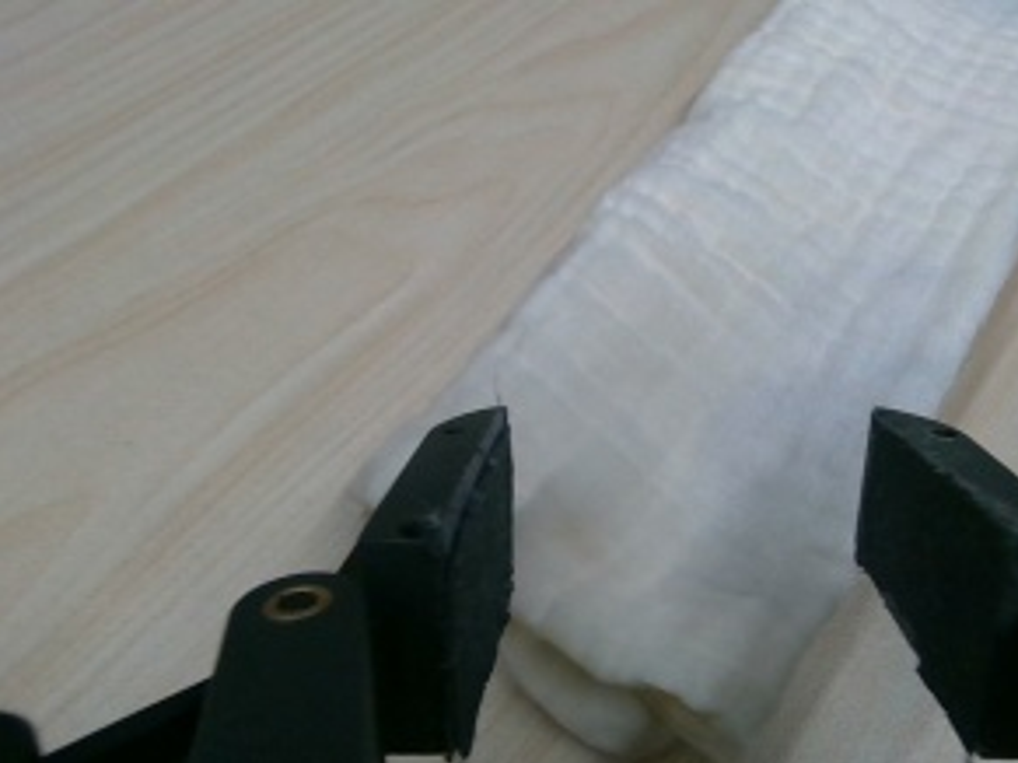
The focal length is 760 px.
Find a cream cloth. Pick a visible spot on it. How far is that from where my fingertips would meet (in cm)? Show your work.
Where the fingertips would meet: at (687, 470), depth: about 11.4 cm
Cream cloth: at (764, 299), depth: about 15.9 cm
Forward = object depth - fingertip depth = 15.9 - 11.4 = 4.5 cm
Right of the fingertips: about 2.0 cm
Down from the fingertips: about -3.3 cm
Straight-line distance = sqrt(forward^2 + right^2 + down^2) = sqrt(4.5^2 + 2.0^2 + (-3.3)^2) = 5.9 cm
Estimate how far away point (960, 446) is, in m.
0.088
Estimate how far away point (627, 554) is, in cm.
13.2
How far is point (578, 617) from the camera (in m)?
0.127
